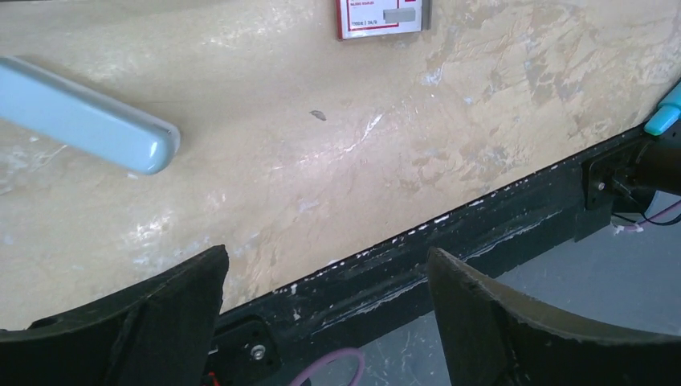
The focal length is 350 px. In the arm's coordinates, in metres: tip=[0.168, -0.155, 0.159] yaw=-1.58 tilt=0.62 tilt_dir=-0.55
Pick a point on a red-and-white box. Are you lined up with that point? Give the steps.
Red-and-white box: pixel (369, 18)
Where the gripper would land if it went straight down: (269, 168)
Gap right in the picture ≈ 0.078 m
Gap up in the picture ≈ 0.115 m
Picture right, in the arm's axes = (cos(yaw), sin(yaw)) = (cos(-1.58), sin(-1.58)) = (-0.009, -1.000)
Picture up, in the arm's axes = (-sin(yaw), cos(yaw)) = (1.000, -0.009)
Move = gap right * picture right + gap up * picture up = 0.078 * (-0.009, -1.000) + 0.115 * (1.000, -0.009) = (0.114, -0.079) m
Goal = tip + move = (0.168, -0.155) + (0.114, -0.079) = (0.282, -0.234) m
Length of the move = sqrt(0.114^2 + (-0.079)^2) = 0.139 m
Lined up (within 0.02 m)? 0.139 >= 0.02, so no
